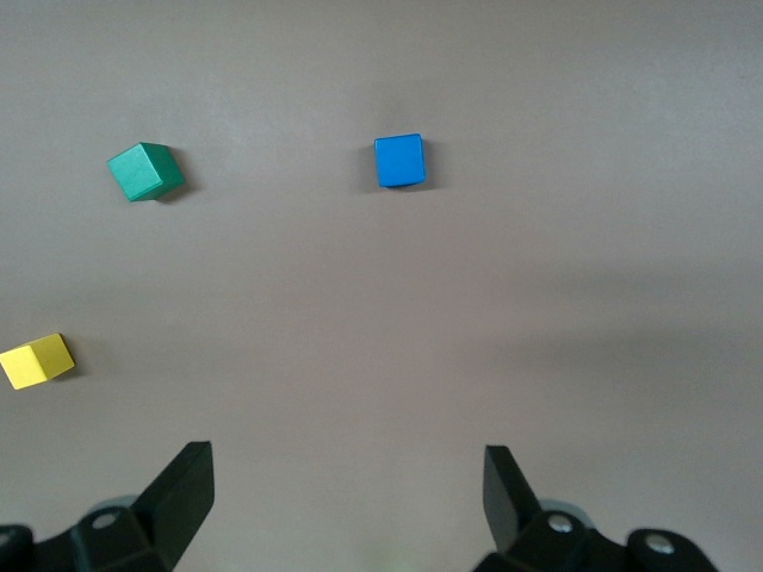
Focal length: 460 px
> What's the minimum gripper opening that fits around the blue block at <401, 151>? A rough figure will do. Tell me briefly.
roughly 5 cm
